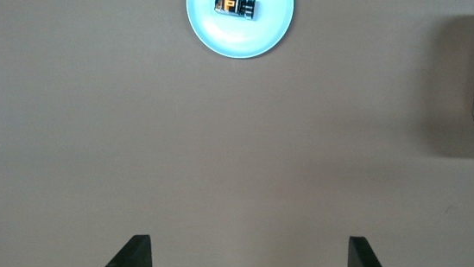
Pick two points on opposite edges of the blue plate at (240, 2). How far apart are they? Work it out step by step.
Actual size ≈ 18.4 cm
Endpoints: (186, 2), (293, 2)
Size in the image = 293 - 186 = 107 px
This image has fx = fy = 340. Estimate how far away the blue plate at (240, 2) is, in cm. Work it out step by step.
Distance = focal length · actual size / size in the image = 340 · 18.4 / 107 = 58.5 cm
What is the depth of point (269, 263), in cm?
67.3
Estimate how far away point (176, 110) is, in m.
0.625
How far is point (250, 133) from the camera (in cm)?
63.0
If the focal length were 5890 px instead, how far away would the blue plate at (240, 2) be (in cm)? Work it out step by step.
Distance = focal length · actual size / size in the image = 5890 · 18.4 / 107 = 1012.9 cm
